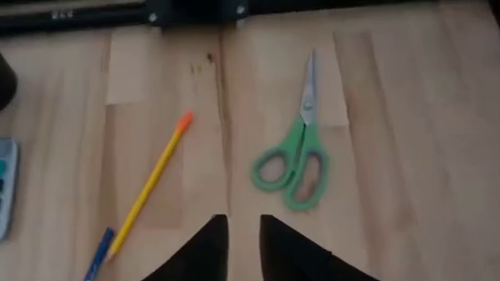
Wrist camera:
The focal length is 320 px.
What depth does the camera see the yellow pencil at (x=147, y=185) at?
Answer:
Approx. 13.3 in.
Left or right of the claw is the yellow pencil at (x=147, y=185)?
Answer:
Left.
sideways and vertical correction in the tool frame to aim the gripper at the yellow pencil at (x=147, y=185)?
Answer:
Left by 3.5 in; down by 2.6 in.
